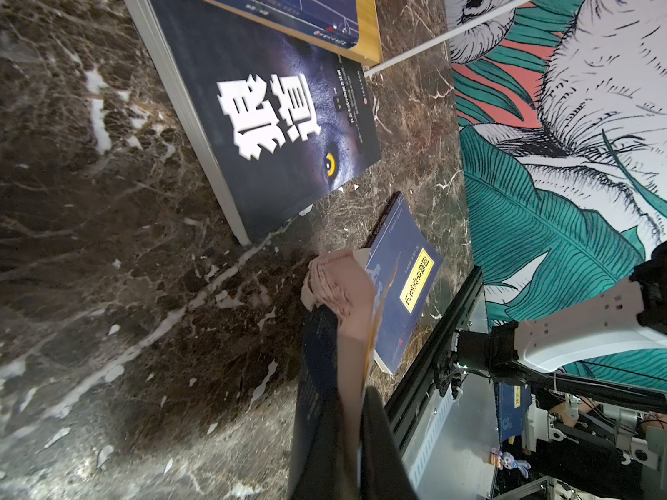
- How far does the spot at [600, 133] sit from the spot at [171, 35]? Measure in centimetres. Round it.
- 76 cm
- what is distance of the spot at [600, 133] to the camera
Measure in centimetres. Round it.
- 54 cm
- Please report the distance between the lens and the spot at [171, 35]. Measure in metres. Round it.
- 0.16 m
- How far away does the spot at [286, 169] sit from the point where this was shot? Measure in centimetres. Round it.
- 22 cm
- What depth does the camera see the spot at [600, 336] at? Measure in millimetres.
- 316 mm
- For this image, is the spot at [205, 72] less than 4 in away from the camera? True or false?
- false
